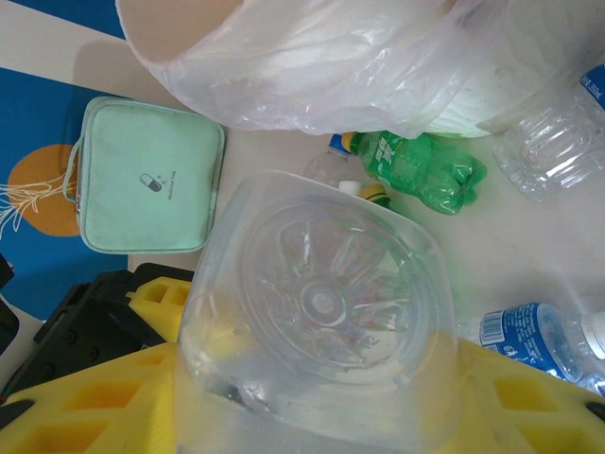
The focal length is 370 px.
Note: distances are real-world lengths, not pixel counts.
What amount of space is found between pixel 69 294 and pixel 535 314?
0.312m

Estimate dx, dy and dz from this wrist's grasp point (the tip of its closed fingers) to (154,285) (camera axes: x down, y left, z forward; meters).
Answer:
(-0.005, 0.073, 0.087)

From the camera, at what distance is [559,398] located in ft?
0.202

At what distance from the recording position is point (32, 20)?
1.985 ft

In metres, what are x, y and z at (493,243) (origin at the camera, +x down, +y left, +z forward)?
(0.016, -0.183, 0.349)

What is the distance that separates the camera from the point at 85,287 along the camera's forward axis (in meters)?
0.194

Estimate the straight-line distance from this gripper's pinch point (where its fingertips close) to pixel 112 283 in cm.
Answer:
13.3

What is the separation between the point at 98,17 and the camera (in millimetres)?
672

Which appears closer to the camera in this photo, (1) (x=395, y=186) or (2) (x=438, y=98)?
(2) (x=438, y=98)

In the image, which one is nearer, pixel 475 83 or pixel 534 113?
pixel 475 83

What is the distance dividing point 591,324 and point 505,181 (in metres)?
0.141

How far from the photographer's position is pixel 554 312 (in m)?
0.282

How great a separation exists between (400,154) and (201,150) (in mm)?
415

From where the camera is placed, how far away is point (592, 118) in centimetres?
25.1

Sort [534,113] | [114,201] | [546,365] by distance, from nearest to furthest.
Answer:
[546,365] < [534,113] < [114,201]

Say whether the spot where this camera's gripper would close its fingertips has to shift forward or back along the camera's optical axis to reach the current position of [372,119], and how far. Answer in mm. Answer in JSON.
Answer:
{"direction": "forward", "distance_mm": 91}

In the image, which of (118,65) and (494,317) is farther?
(118,65)

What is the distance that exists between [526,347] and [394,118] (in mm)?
204

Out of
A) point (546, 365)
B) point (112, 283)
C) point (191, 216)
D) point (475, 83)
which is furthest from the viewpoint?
point (191, 216)

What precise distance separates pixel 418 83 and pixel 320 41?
0.191 feet

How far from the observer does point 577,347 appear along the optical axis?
26.4cm

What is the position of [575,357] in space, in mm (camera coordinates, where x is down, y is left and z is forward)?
(94, -198, 265)

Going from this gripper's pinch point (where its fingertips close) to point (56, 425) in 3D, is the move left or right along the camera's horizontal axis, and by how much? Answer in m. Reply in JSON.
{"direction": "left", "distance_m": 0.038}

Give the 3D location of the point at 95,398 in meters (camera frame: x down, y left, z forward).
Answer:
(0.030, 0.036, 0.064)

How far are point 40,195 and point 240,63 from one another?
2.053 ft

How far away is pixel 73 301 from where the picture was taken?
18.9 cm

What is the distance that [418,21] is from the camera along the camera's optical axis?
0.146 m
